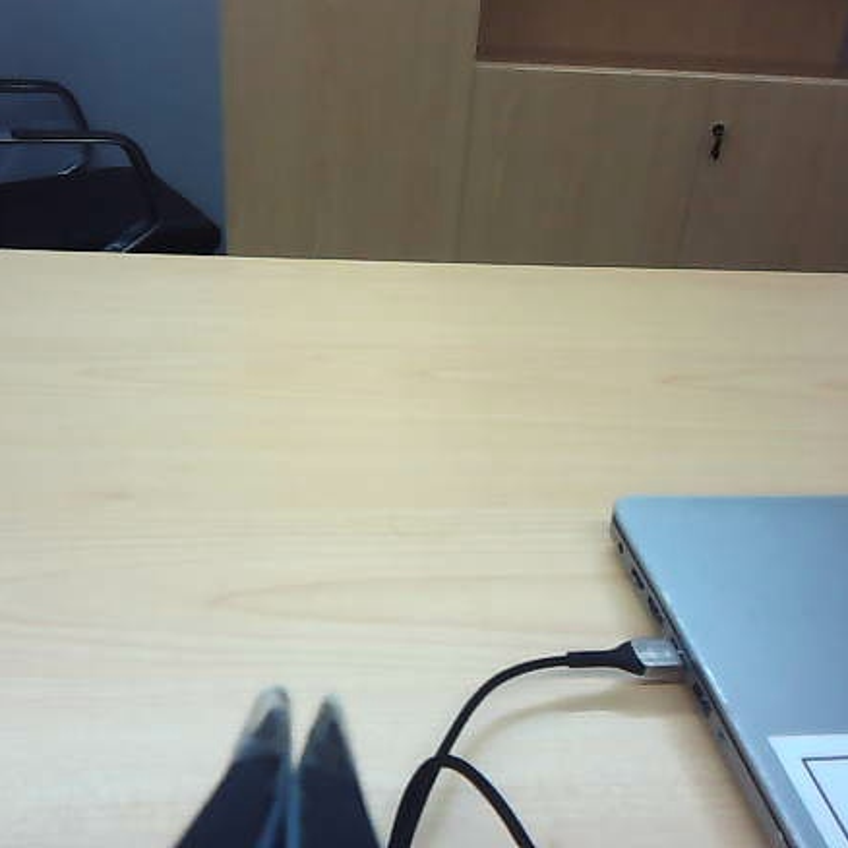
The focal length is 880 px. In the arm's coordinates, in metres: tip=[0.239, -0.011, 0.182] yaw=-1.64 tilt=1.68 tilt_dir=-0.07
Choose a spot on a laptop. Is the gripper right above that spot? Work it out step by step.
Laptop: pixel (825, 616)
Going straight down, the gripper lands: below the image
Error right in the image: about 0.176 m
Error up in the image: about 0.199 m
Image right, in the arm's axes = (cos(yaw), sin(yaw)) = (cos(-1.64), sin(-1.64)) = (-0.069, -0.998)
Image up, in the arm's axes = (-sin(yaw), cos(yaw)) = (0.998, -0.069)
Move = error right * image right + error up * image up = 0.176 * (-0.069, -0.998) + 0.199 * (0.998, -0.069) = (0.186, -0.189) m
New position = tip + move = (0.239, -0.011) + (0.186, -0.189) = (0.425, -0.200) m
Distance to move = sqrt(0.186^2 + (-0.189)^2) = 0.265 m
Lined up (within 0.02 m)? 0.265 >= 0.02, so no
